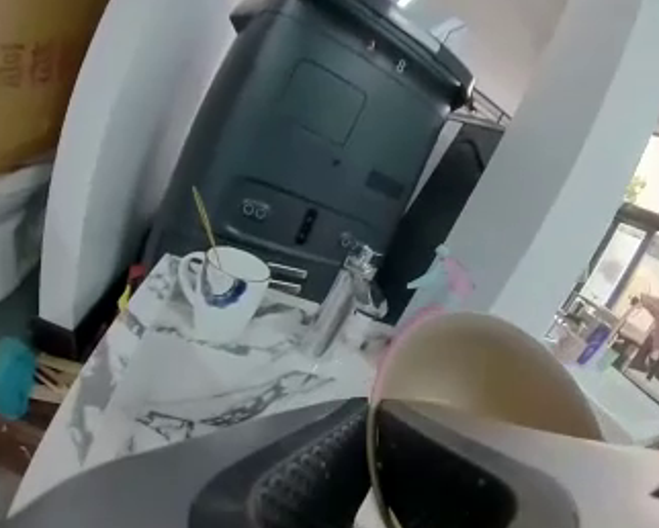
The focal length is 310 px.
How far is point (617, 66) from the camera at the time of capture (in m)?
0.36

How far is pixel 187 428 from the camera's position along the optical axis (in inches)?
14.35

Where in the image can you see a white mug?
(220, 283)

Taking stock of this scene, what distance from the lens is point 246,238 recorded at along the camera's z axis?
0.64 meters

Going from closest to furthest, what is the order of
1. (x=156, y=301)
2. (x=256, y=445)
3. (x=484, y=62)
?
(x=256, y=445) < (x=156, y=301) < (x=484, y=62)

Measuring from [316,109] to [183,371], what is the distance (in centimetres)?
50.0

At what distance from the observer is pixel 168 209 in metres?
0.63

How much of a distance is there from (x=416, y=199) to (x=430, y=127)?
1.178 feet

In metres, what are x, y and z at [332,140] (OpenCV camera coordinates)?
(0.003, -0.251, 0.600)

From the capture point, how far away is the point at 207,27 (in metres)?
0.68

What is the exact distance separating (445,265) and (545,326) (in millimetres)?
405

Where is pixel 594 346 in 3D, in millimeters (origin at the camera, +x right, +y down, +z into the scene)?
(947, 317, 868)

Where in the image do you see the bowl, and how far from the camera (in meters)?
(490, 369), 0.134 meters

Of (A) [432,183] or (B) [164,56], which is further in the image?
(A) [432,183]

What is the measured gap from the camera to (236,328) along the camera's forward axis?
1.171 ft

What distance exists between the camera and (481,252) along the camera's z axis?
23.47 inches

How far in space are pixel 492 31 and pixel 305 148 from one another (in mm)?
5510

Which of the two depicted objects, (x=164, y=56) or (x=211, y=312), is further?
(x=164, y=56)

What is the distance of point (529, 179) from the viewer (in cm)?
52.4
